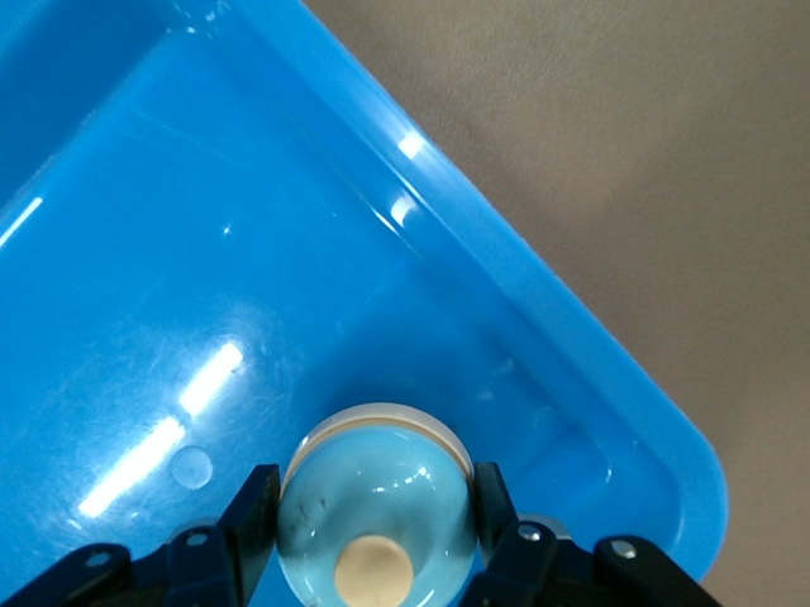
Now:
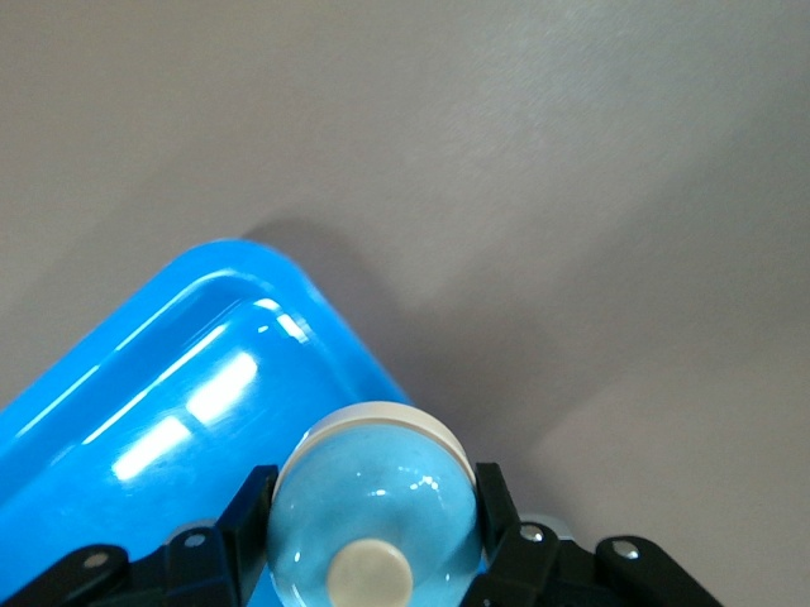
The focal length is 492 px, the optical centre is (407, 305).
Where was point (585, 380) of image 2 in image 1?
[618, 105]
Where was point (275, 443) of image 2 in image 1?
[225, 227]
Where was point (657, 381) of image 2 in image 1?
[709, 97]
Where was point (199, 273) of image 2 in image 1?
out of view
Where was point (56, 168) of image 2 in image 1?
out of view
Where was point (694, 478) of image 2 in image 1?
[764, 224]
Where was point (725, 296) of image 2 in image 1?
out of view
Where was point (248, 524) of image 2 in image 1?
on the gripper
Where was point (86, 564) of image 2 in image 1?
on the gripper
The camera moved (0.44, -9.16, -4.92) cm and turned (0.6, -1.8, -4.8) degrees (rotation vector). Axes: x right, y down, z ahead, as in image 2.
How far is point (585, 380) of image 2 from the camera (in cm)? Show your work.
In image 1: (618, 105)
Lens distortion: small
Corrected for the turn = (618, 105) rotated by (-0.6, 1.8, 4.8) degrees = (652, 127)
Shift in y = 127 - 380 = -253 px
Pixels from centre = 127 - 305 = -178 px
Depth = (focal length * move down - pixels from centre * move ahead) / shift = (492 * (-9.16) - (-178) * (-4.92)) / (-253) = (-4506.72 - 875.76) / (-253) = -5382.48 / (-253) = 21.3 cm
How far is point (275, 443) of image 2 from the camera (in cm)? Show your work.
In image 1: (225, 227)
Lens distortion: small
Corrected for the turn = (225, 227) rotated by (-0.6, 1.8, 4.8) degrees = (249, 219)
Shift in y = 219 - 443 = -224 px
Pixels from centre = 219 - 305 = -86 px
Depth = (focal length * move down - pixels from centre * move ahead) / shift = (492 * (-9.16) - (-86) * (-4.92)) / (-224) = (-4506.72 - 423.12) / (-224) = -4929.84 / (-224) = 22.0 cm
